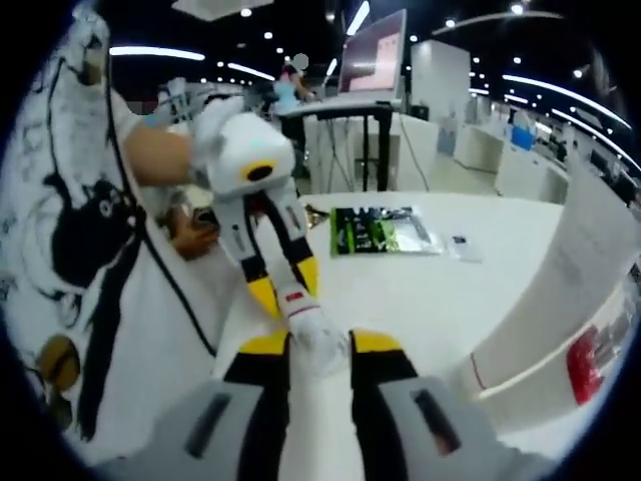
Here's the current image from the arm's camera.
Find out if the point at <479, 119> is farther than 42 inches from the camera
[A] No
[B] Yes
[B] Yes
Taking depth into account, what's the distance between the point at <265, 143> and the point at <449, 152>?
[A] 161.7 inches
[B] 31.5 inches
[C] 93.7 inches
[D] 54.3 inches
[A] 161.7 inches
Depth-wise, how much farther is the point at <395, 239> than the point at <223, 126>?
[A] 6.0 inches
[B] 2.8 inches
[A] 6.0 inches
Estimate the depth separation of the point at <377, 212> relative to the point at <419, 326>.
[A] 2.4 inches
[B] 6.3 inches
[C] 3.9 inches
[B] 6.3 inches
How far away does the point at <449, 152> sit from the point where this was shot?
[A] 492.0 inches
[B] 986.2 inches
[C] 245.4 inches
[D] 122.4 inches
[D] 122.4 inches
What's the depth of the point at <265, 143> in this frame?
[A] 3.0 inches
[B] 5.5 inches
[C] 18.5 inches
[D] 10.0 inches
[B] 5.5 inches
Using depth, how far is the point at <223, 126> from the point at <395, 239>?
[A] 9.9 inches
[B] 16.3 inches
[A] 9.9 inches
